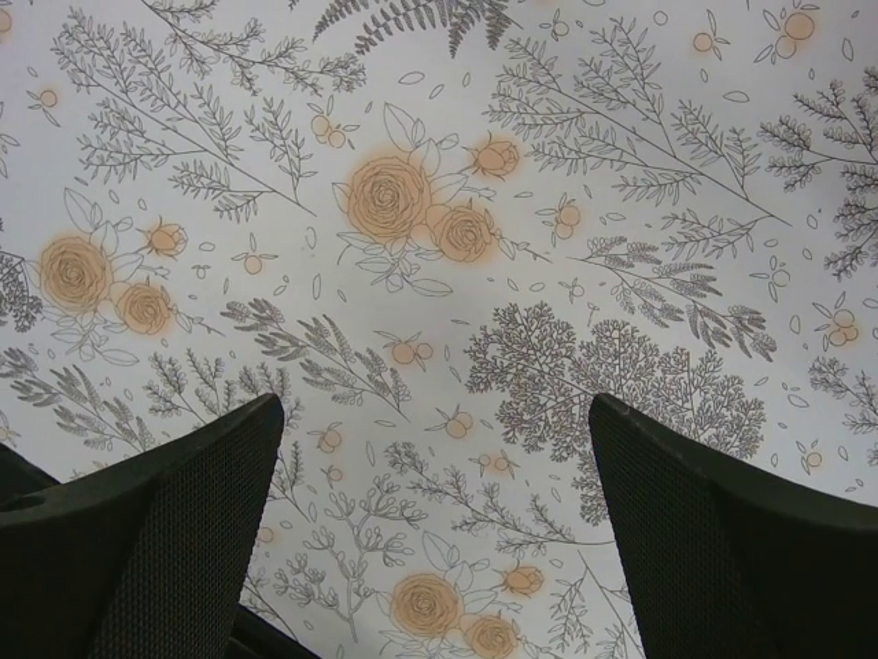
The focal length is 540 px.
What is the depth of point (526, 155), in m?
0.258
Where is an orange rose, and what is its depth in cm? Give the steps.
Position in the image: (388, 202)
Opposite edges: (351, 181), (424, 216)
Size in the image = √((424 - 351)² + (216 - 181)²) = 81 px
Actual size ≈ 4.0 cm
Distance = focal length · actual size / size in the image = 540 · 4.0 / 81 = 26.7 cm
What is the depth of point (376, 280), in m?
0.272
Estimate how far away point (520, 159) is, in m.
0.258
